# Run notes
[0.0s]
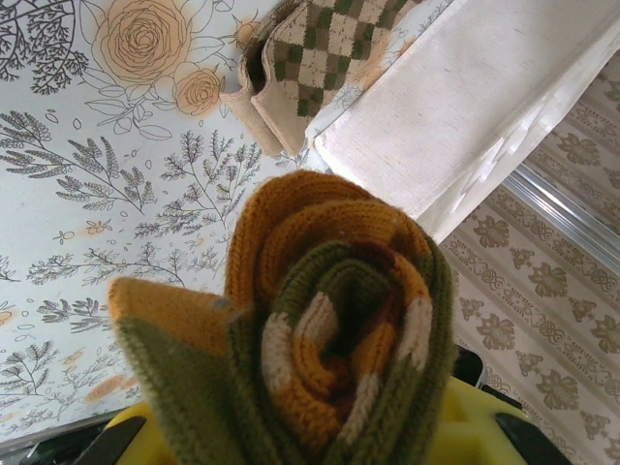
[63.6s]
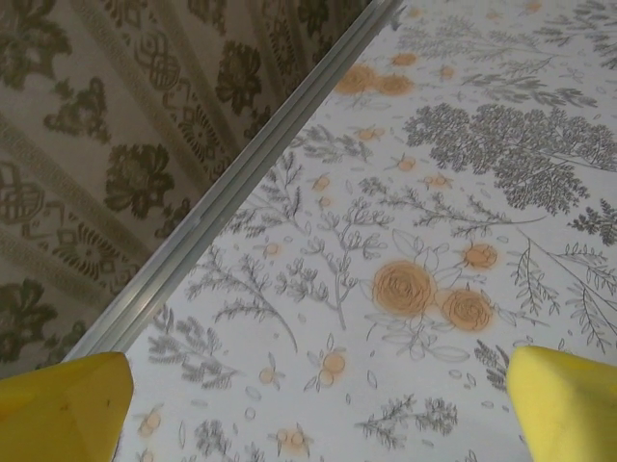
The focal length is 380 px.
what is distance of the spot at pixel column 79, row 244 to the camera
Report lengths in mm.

286

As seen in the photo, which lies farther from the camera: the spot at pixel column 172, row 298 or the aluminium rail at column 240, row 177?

aluminium rail at column 240, row 177

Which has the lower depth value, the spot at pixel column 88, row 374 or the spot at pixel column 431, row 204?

spot at pixel column 88, row 374

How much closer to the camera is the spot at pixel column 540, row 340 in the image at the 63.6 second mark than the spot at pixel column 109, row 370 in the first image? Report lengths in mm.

145

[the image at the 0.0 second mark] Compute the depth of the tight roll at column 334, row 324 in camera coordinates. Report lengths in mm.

69

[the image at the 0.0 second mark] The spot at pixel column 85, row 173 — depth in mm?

183

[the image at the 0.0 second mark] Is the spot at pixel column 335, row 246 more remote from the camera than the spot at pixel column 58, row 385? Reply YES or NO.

NO

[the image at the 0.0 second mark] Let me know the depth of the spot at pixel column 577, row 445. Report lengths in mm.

625

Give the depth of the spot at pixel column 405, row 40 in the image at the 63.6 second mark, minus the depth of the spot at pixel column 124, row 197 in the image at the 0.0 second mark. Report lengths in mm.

173

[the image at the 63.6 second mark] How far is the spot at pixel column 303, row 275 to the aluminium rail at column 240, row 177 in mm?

113

